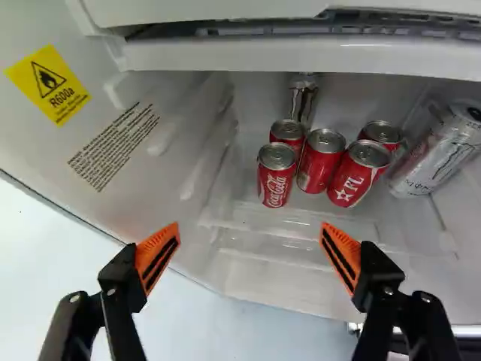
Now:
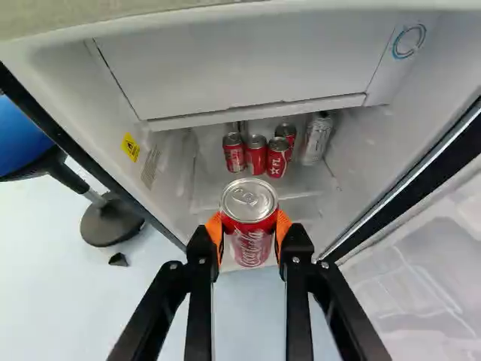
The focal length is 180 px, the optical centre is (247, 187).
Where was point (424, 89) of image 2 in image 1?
out of view
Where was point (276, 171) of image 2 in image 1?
[346, 196]
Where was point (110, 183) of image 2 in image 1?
out of view
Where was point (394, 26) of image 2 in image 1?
out of view
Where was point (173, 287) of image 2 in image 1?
on the gripper
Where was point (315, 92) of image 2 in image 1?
out of view
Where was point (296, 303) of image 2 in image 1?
on the gripper
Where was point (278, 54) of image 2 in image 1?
out of view
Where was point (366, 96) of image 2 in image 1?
out of view
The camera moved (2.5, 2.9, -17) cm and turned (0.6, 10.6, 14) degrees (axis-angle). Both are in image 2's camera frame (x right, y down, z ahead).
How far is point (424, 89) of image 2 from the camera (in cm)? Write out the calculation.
In image 1: out of view, so can't triangulate
Estimated depth: about 22.4 cm
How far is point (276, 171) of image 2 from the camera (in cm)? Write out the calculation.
In image 1: (346, 196)
Lens distortion: small
Without the rotation = (346, 196) rotated by (-0.6, -10.6, -14) degrees = (306, 179)
Disparity in x = 306 - 276 = 30 px
Pixels from centre = 306 - 247 = 59 px
Depth = (focal length * move right - pixels from centre * move ahead) / disparity = (180 * 2.5 - 59 * (-17)) / 30 = (450 - (-1003)) / 30 = 1453 / 30 = 48.4 cm
